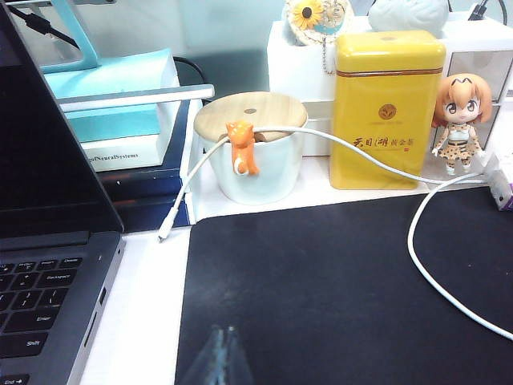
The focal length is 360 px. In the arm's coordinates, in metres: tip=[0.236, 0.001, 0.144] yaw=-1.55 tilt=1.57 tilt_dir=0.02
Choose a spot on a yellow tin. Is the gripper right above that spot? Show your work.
Yellow tin: pixel (387, 109)
Spot straight below the gripper: below the image
Offset right in the image ≈ 0.111 m
Offset up in the image ≈ 0.247 m
Image right, in the arm's axes = (cos(yaw), sin(yaw)) = (cos(-1.55), sin(-1.55)) = (0.021, -1.000)
Image up, in the arm's axes = (-sin(yaw), cos(yaw)) = (1.000, 0.021)
Move = offset right · image right + offset up · image up = 0.111 · (0.021, -1.000) + 0.247 · (1.000, 0.021) = (0.249, -0.106) m
Goal = tip + move = (0.236, 0.001) + (0.249, -0.106) = (0.485, -0.105) m
Length of the move = √(0.249² + (-0.106)²) = 0.271 m
Lined up (within 0.02 m)? 0.271 ≥ 0.02, so no
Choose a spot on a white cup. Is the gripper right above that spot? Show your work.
White cup: pixel (272, 175)
Spot straight below the gripper: below the image
Offset right in the image ≈ 0.009 m
Offset up in the image ≈ 0.231 m
Image right, in the arm's axes = (cos(yaw), sin(yaw)) = (cos(-1.55), sin(-1.55)) = (0.021, -1.000)
Image up, in the arm's axes = (-sin(yaw), cos(yaw)) = (1.000, 0.021)
Move = offset right · image right + offset up · image up = 0.009 · (0.021, -1.000) + 0.231 · (1.000, 0.021) = (0.231, -0.004) m
Goal = tip + move = (0.236, 0.001) + (0.231, -0.004) = (0.467, -0.003) m
Length of the move = √(0.231² + (-0.004)²) = 0.231 m
Lined up (within 0.02 m)? 0.231 ≥ 0.02, so no
